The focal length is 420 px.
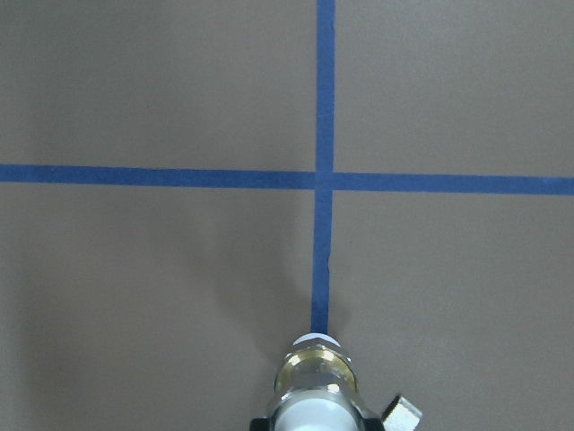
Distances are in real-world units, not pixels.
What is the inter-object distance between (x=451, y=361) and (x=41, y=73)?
0.286 metres

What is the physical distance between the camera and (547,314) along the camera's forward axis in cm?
24.0

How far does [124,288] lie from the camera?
24.2 centimetres

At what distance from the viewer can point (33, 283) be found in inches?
9.56

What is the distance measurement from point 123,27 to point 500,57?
209 millimetres

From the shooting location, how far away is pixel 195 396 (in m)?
0.247

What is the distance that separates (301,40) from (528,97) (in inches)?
5.11

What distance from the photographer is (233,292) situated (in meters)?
0.242

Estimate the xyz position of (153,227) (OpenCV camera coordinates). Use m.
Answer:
(-0.076, 0.006, 0.239)

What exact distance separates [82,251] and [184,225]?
0.061m

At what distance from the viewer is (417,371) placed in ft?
0.801

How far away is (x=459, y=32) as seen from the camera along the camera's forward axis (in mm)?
228

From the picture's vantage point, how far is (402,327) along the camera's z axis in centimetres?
24.2

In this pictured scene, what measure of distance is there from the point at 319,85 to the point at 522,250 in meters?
0.148

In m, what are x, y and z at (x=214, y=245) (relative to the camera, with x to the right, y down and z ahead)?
(-0.042, 0.016, 0.240)

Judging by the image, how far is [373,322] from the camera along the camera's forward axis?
24.2cm

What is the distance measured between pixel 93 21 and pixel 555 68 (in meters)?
0.257

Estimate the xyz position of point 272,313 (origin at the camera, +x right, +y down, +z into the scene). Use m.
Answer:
(-0.009, 0.056, 0.242)
